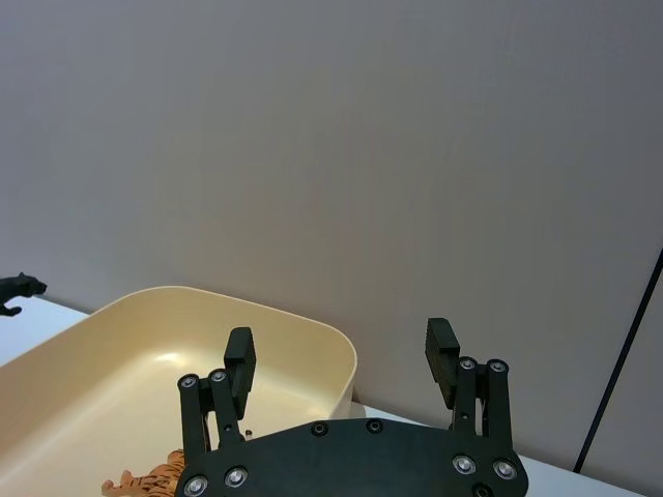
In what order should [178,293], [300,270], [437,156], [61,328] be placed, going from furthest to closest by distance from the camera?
[61,328] → [178,293] → [300,270] → [437,156]

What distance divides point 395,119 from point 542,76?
0.315 feet

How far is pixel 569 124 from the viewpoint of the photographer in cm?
25.6

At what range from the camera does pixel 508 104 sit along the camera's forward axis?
10.33 inches

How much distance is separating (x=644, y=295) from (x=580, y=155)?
108 mm

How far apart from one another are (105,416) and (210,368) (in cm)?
10.1

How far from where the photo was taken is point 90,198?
43.3cm

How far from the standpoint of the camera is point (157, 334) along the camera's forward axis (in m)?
0.428

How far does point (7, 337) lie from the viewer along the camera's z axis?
460 millimetres

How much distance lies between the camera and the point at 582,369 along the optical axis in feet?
1.020

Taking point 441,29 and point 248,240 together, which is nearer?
point 441,29

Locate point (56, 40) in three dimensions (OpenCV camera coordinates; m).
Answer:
(-0.253, -0.190, 0.369)

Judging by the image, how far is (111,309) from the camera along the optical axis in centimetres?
38.8

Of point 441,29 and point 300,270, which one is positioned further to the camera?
point 300,270

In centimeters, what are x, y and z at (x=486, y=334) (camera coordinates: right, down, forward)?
(12.4, 7.0, 33.0)

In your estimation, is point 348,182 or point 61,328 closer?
point 348,182

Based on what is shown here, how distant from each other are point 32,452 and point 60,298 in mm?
245

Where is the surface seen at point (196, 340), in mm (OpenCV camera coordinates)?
(-145, 97, 428)

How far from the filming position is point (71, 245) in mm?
475

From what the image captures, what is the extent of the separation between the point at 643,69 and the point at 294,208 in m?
0.252

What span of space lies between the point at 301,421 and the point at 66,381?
21.1 centimetres

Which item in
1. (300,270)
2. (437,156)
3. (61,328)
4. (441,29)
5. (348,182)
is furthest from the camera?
(61,328)

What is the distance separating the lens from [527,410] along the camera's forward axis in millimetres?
343
